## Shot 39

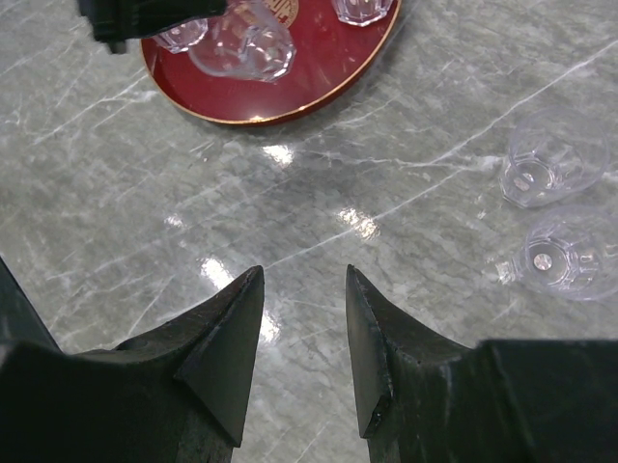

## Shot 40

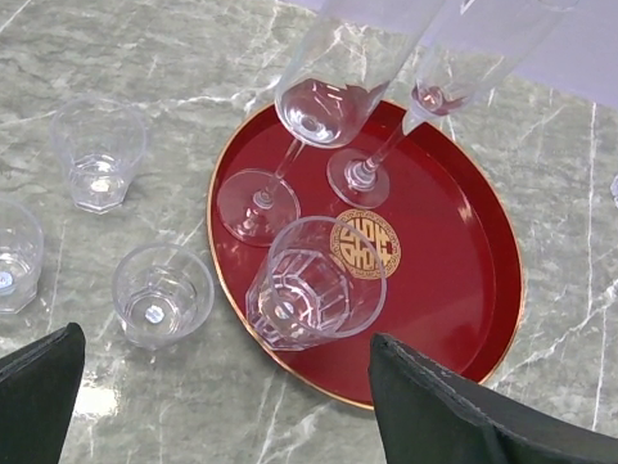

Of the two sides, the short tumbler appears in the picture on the left.
